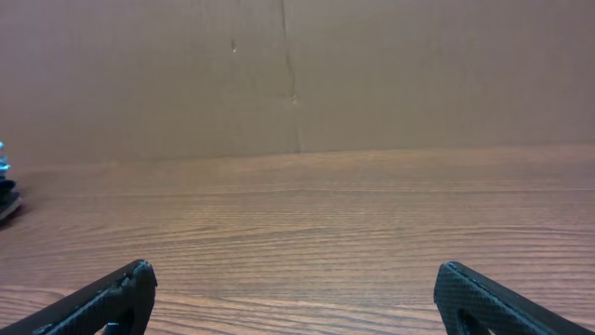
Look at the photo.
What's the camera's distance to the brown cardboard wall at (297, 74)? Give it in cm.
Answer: Somewhere near 57.0 centimetres.
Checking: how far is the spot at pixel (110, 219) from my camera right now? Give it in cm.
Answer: It's about 49.0 centimetres away.
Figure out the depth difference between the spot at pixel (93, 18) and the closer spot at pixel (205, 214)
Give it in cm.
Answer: That's about 10.2 centimetres.
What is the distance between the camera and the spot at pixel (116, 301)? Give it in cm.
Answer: It's about 7.5 centimetres away.
